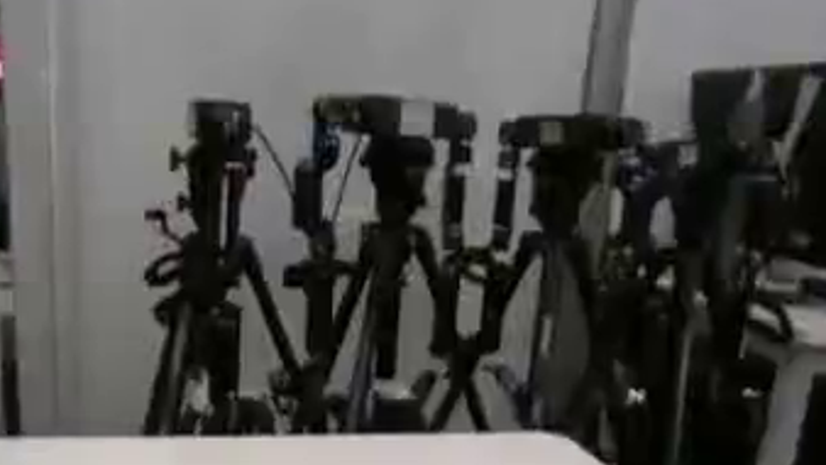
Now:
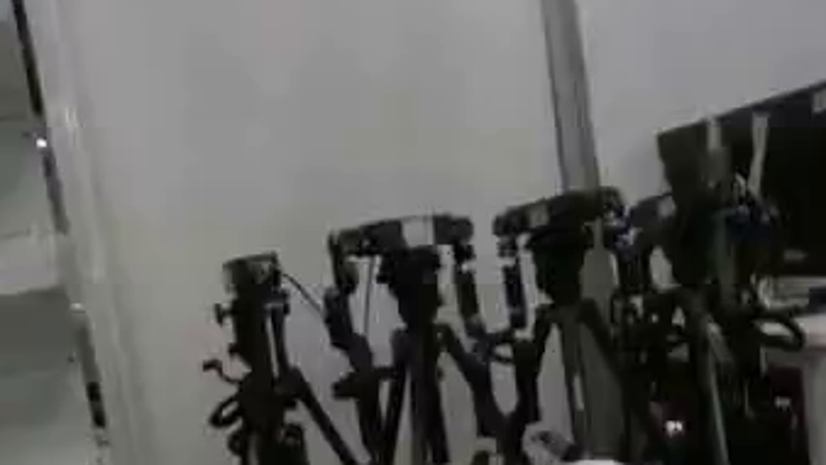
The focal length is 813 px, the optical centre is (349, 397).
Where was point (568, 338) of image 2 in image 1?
[549, 274]
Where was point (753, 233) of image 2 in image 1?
[771, 207]
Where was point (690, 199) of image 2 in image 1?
[714, 153]
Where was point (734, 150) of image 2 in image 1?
[773, 111]
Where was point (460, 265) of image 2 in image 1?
[453, 166]
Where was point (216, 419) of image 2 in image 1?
[150, 276]
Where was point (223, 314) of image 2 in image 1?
[179, 160]
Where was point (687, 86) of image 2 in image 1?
[738, 36]
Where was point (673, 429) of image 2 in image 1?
[634, 398]
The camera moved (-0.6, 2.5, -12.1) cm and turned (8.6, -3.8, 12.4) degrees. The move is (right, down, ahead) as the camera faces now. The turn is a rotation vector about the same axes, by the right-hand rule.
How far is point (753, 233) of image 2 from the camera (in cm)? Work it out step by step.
Same point in image 1: (771, 207)
Lens distortion: small
With the camera's turn undone = (771, 207) rotated by (-8.6, 3.8, -12.4) degrees = (788, 236)
Parallax in x = 788 - 753 = 35 px
Pixels from centre = 788 - 349 = 439 px
Depth = (focal length · move right - pixels from centre · move ahead) / parallax = (813 · (-0.6) - 439 · (-12.1)) / 35 = (-487.8 - (-5311.9)) / 35 = 4824.1 / 35 = 137.8 cm
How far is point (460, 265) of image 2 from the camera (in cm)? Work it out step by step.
Same point in image 1: (453, 166)
Lens distortion: small
With the camera's turn undone = (453, 166) rotated by (-8.6, 3.8, -12.4) degrees = (466, 269)
Parallax in x = 466 - 460 = 6 px, too small to triangulate
Depth by eye ≈ 140.3 cm
